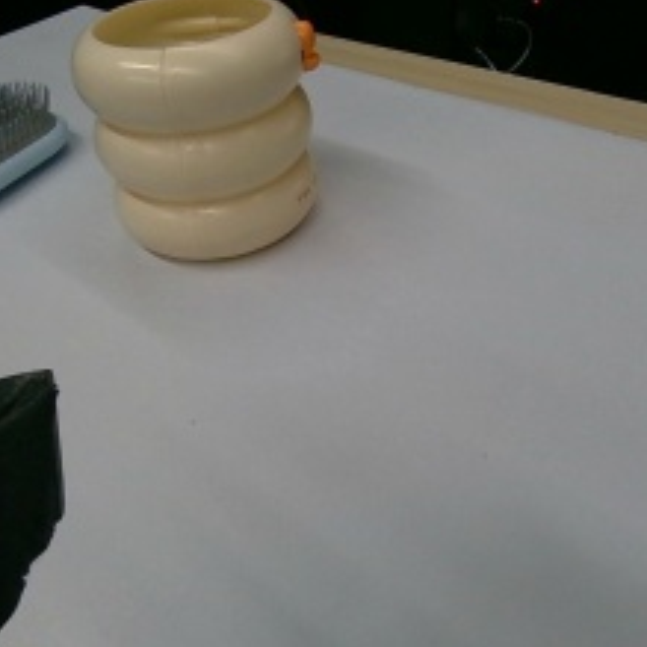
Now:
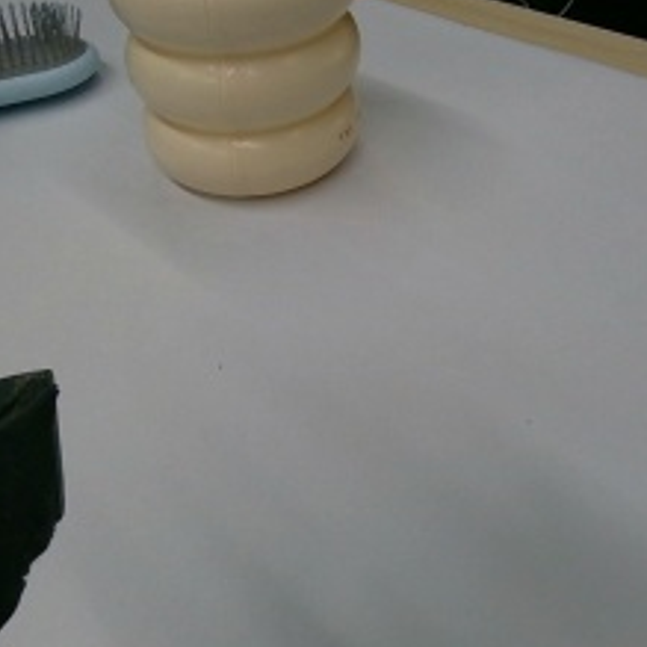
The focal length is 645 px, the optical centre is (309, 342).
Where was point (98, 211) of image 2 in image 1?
[75, 280]
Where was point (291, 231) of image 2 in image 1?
[257, 289]
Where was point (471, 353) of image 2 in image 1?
[428, 394]
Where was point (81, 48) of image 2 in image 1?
[51, 121]
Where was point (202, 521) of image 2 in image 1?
[178, 570]
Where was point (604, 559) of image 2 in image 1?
[558, 582]
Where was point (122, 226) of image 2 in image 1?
[97, 293]
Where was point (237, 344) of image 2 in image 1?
[209, 399]
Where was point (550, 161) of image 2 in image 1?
[498, 209]
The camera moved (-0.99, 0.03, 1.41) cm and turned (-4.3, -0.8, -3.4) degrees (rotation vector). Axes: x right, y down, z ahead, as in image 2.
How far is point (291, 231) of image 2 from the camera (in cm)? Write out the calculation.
Match in image 1: (257, 289)
Lens distortion: small
Without the rotation = (257, 289) rotated by (4.3, 0.8, 3.4) degrees = (270, 237)
Shift in x = 270 - 291 = -21 px
Pixels from centre = 270 - 309 = -39 px
Depth = (focal length * move right - pixels from centre * move ahead) / shift = (645 * (-0.99) - (-39) * 1.41) / (-21) = (-638.55 - (-54.99)) / (-21) = -583.56 / (-21) = 27.8 cm
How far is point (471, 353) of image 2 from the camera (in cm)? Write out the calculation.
Match in image 1: (428, 394)
Lens distortion: small
Without the rotation = (428, 394) rotated by (4.3, 0.8, 3.4) degrees = (435, 353)
Shift in x = 435 - 471 = -36 px
Pixels from centre = 435 - 309 = 126 px
Depth = (focal length * move right - pixels from centre * move ahead) / shift = (645 * (-0.99) - 126 * 1.41) / (-36) = (-638.55 - 177.66) / (-36) = -816.21 / (-36) = 22.7 cm
